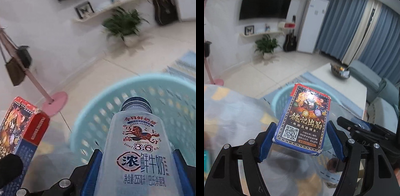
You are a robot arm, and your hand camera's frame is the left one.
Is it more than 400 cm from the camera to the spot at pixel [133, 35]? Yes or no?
No

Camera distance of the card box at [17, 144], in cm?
Around 11.6 cm.

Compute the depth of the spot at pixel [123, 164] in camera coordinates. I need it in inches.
Approximately 3.6 in.

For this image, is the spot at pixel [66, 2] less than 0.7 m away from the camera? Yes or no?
No

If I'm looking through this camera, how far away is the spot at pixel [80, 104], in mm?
Maybe 1486 mm.

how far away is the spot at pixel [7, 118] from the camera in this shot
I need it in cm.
Close to 14.5 cm.

